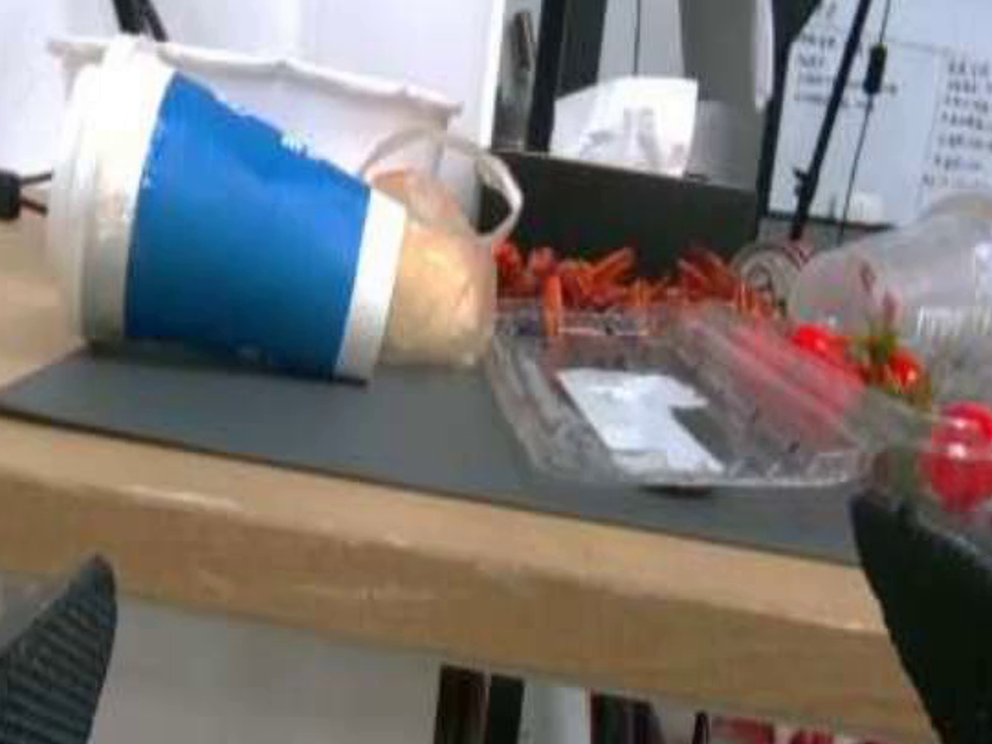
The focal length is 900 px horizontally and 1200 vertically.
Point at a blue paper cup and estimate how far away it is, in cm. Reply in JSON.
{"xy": [204, 231], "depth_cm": 31.3}
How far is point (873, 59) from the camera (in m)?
2.157
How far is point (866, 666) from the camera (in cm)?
21.8
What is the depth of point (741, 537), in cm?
25.5
